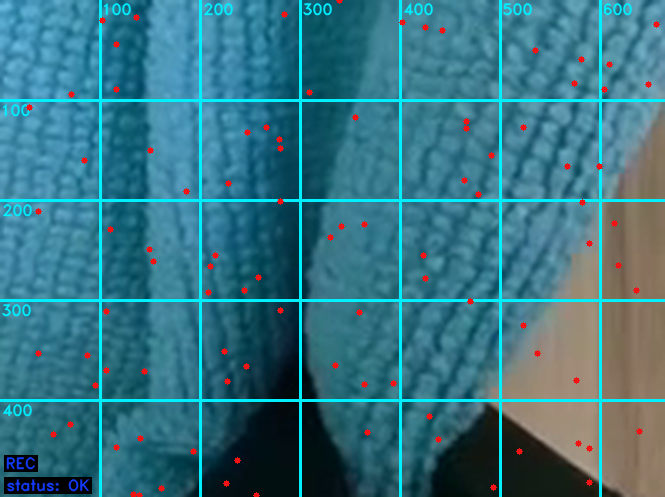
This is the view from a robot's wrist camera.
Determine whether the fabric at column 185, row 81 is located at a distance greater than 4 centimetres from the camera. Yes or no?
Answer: Yes
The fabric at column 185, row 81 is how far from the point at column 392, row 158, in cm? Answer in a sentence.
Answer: Between the point at column 392, row 158 and the fabric at column 185, row 81, the distance is 2.2 centimetres.
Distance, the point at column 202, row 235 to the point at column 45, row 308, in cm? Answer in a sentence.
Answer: The distance from the point at column 202, row 235 to the point at column 45, row 308 is 1.9 centimetres.
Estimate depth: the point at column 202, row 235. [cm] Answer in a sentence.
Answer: From the lens, the point at column 202, row 235 is about 9.8 centimetres away.
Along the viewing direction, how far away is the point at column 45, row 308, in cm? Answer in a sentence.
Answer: From the lens, the point at column 45, row 308 is about 10.5 centimetres away.
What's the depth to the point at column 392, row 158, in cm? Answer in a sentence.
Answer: The z-distance from the camera to the point at column 392, row 158 is 8.6 centimetres.
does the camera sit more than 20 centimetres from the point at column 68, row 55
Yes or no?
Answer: No
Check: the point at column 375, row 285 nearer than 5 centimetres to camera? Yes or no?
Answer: No
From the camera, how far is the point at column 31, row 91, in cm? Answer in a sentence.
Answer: From the viewpoint of this photo, the point at column 31, row 91 is 10.0 centimetres away.
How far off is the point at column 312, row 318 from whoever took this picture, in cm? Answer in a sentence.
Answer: The estimated depth of the point at column 312, row 318 from the camera is 9.2 centimetres.
